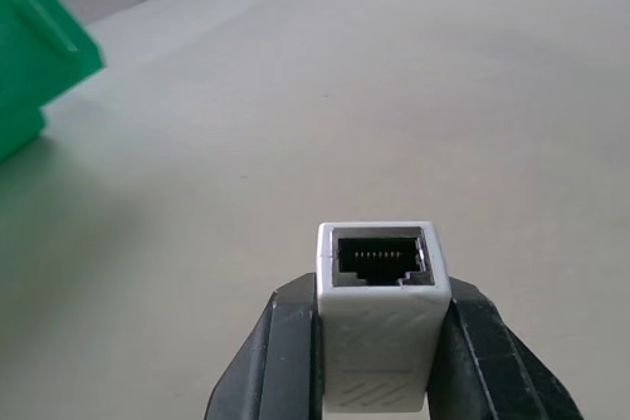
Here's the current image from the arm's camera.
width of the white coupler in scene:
19 millimeters.
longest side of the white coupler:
35 millimeters.
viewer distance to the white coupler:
76 millimeters.
